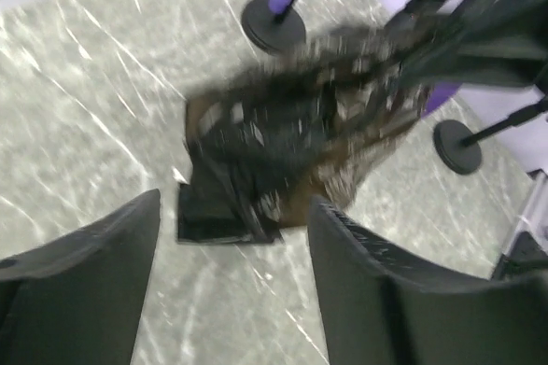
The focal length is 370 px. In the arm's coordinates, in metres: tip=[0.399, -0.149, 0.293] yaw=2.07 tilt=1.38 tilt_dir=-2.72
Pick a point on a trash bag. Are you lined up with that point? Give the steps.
Trash bag: pixel (303, 122)
Where the gripper would land, going straight down: (144, 287)
Error right in the picture ≈ 0.043 m
Error up in the picture ≈ 0.055 m
Picture right, in the arm's axes = (cos(yaw), sin(yaw)) = (cos(2.07), sin(2.07)) = (-0.479, 0.878)
Picture up, in the arm's axes = (-sin(yaw), cos(yaw)) = (-0.878, -0.479)
Move = error right × picture right + error up × picture up = 0.043 × (-0.479, 0.878) + 0.055 × (-0.878, -0.479) = (-0.069, 0.011) m
Target = tip + move = (0.399, -0.149) + (-0.069, 0.011) = (0.330, -0.138) m
Length of the move = √((-0.069)² + 0.011²) = 0.070 m
Lined up (within 0.02 m)? 0.070 ≥ 0.02, so no
